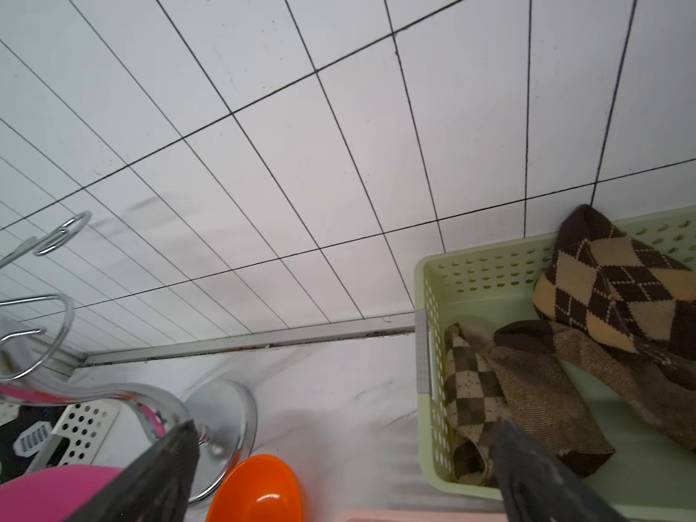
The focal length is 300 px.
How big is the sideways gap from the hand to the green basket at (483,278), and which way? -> It's 162mm right.
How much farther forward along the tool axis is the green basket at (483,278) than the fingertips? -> The green basket at (483,278) is 246mm ahead.
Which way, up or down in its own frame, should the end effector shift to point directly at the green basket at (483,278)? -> It's down.
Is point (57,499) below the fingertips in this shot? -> Yes.
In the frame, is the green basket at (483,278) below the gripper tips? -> No.
